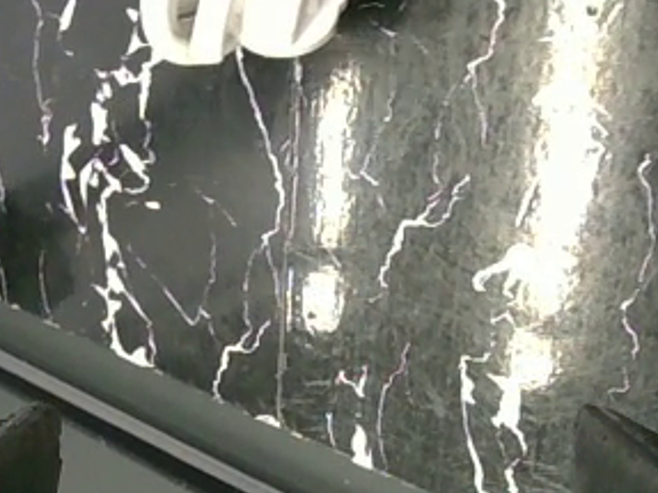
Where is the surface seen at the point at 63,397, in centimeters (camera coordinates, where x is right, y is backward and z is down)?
(-11.6, -38.6, 6.6)

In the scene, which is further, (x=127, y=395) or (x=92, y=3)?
(x=127, y=395)

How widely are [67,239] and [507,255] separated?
184 millimetres

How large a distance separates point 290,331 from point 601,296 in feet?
0.339

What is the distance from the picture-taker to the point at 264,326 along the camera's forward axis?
28.9cm

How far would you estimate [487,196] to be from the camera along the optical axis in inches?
9.03

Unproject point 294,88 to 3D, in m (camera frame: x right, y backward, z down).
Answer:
(-0.010, -0.259, -0.045)

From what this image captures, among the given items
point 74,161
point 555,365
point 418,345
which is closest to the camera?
point 555,365

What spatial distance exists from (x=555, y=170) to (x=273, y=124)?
0.088 m

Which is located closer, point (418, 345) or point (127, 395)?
point (418, 345)

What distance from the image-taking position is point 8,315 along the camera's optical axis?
0.396 m

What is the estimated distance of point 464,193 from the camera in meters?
0.233

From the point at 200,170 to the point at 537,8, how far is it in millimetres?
123

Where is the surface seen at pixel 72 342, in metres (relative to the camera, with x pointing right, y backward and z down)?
(-0.106, -0.369, 0.040)

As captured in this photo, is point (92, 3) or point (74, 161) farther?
point (74, 161)

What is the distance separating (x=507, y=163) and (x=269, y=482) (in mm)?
157

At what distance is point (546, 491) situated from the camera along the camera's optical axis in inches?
9.40

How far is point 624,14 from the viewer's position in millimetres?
199

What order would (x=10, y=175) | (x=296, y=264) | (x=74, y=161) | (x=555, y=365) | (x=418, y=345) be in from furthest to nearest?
(x=10, y=175), (x=74, y=161), (x=296, y=264), (x=418, y=345), (x=555, y=365)

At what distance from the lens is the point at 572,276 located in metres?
0.220

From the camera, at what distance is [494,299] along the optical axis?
0.235 meters

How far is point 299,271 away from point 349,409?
45 mm

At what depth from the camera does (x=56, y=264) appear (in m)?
0.351
